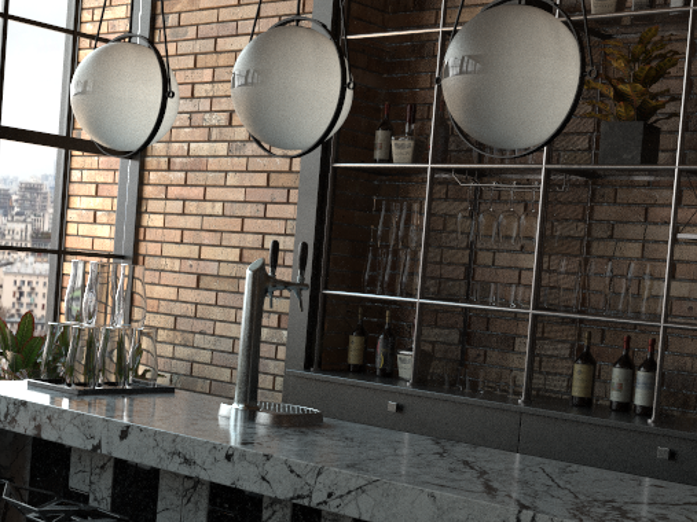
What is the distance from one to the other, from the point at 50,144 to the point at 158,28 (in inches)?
33.9

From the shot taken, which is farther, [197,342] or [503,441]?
[197,342]

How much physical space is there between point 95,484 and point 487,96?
5.71ft

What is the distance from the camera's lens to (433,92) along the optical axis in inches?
221

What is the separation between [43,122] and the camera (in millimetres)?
5957

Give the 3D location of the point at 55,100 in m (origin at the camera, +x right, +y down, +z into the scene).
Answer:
(-1.42, -0.77, 6.00)

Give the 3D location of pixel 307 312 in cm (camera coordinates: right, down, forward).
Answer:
(-19, 23, 549)

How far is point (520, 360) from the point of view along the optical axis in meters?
5.22

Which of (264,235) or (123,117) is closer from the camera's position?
(123,117)

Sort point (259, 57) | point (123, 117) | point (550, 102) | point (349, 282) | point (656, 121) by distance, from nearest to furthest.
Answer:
1. point (550, 102)
2. point (259, 57)
3. point (123, 117)
4. point (656, 121)
5. point (349, 282)

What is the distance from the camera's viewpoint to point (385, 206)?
17.9 ft

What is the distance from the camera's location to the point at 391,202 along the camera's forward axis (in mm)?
5444

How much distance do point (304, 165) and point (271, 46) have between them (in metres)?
2.27

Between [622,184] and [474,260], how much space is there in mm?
778

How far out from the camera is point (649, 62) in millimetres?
4640

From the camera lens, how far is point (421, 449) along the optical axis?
3.19 m

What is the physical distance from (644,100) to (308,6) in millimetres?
1763

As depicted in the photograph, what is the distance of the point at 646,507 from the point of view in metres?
2.58

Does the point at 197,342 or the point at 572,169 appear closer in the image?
the point at 572,169

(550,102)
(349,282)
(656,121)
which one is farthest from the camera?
(349,282)

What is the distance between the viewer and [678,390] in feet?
15.6

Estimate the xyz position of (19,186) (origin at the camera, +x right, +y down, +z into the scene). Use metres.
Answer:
(-1.57, -0.35, 5.87)

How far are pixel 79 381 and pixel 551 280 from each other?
77.0 inches
